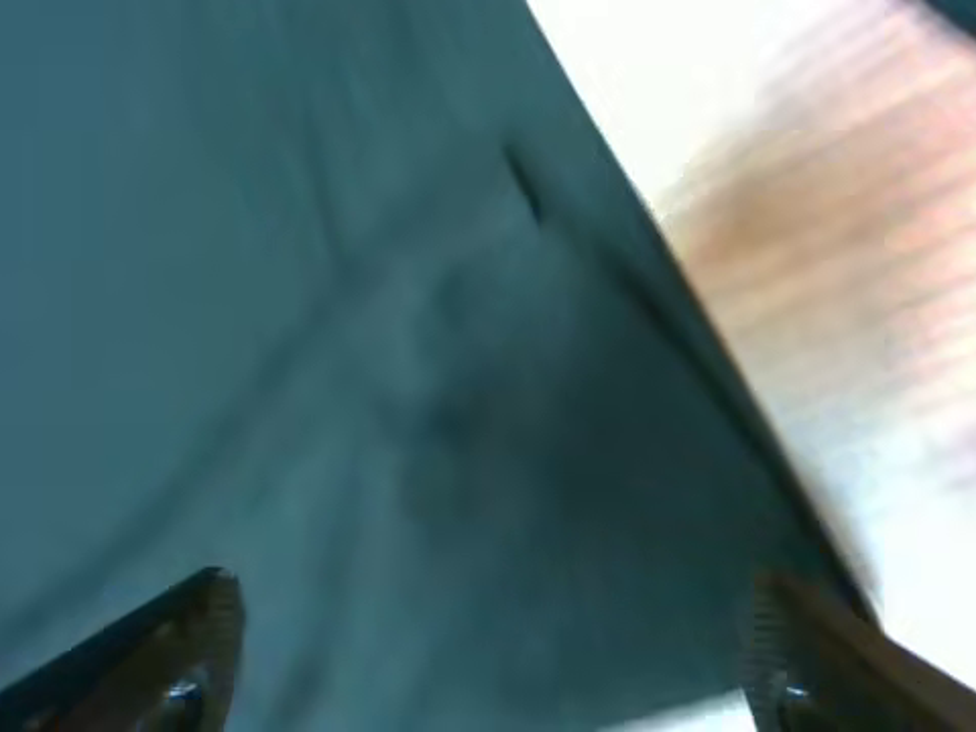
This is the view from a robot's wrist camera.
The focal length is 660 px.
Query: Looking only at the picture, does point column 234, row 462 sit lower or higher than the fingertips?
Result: higher
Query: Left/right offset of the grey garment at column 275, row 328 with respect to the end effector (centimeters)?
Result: left 5.7 cm
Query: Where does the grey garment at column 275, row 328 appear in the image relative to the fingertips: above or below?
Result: above
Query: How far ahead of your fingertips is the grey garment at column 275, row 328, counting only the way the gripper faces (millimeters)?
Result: 91 mm
